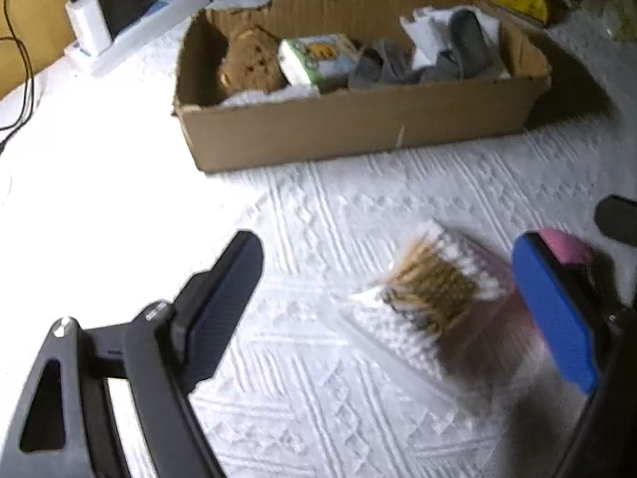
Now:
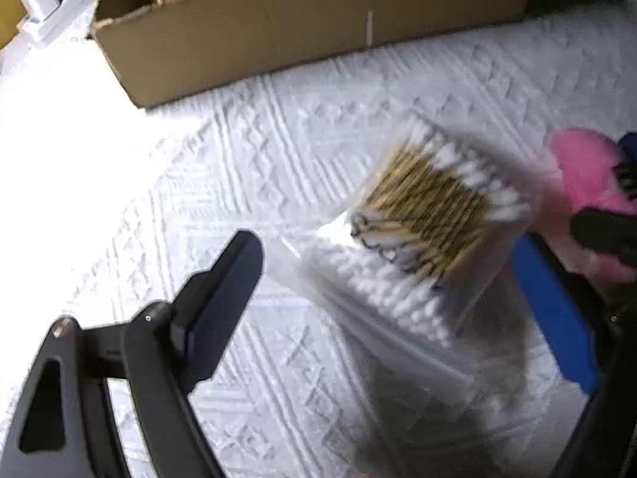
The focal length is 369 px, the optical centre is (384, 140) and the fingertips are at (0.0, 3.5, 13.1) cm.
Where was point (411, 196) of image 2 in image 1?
[426, 278]
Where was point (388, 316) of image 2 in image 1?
[403, 356]
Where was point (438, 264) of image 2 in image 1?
[440, 324]
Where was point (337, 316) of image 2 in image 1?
[362, 354]
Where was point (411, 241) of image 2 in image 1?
[425, 308]
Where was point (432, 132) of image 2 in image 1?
[443, 233]
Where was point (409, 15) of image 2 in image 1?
[431, 128]
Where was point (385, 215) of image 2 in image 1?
[408, 289]
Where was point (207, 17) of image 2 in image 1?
[277, 120]
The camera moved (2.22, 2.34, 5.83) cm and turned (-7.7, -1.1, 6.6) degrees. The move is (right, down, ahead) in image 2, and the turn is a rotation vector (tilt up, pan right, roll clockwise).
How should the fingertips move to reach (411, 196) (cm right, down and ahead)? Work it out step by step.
Match in image 1: (426, 278)
Lens distortion: too large to triangulate
Depth ≈ 12.8 cm
Right of the camera = (x - centre x) * depth / focal length = (411 - 384) * 12.8 / 369 = 0.9 cm
Down from the camera = (y - centre y) * depth / focal length = (196 - 140) * 12.8 / 369 = 1.9 cm
From the fingertips = (right, down, depth) - fingertips = (0.9, 1.9, 12.8) - (0.0, 3.5, 13.1) = (0.9, -1.6, -0.3) cm
Between the fingers? maybe
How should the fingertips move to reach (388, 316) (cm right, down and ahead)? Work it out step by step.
Match in image 1: (403, 356)
Lens distortion: too large to triangulate
Depth ≈ 11.6 cm
Right of the camera ≈ 0.1 cm
Down from the camera ≈ 6.0 cm
From the fingertips = (right, down, depth) - fingertips = (0.1, 6.0, 11.6) - (0.0, 3.5, 13.1) = (0.1, 2.5, -1.5) cm
Between the fingers? no
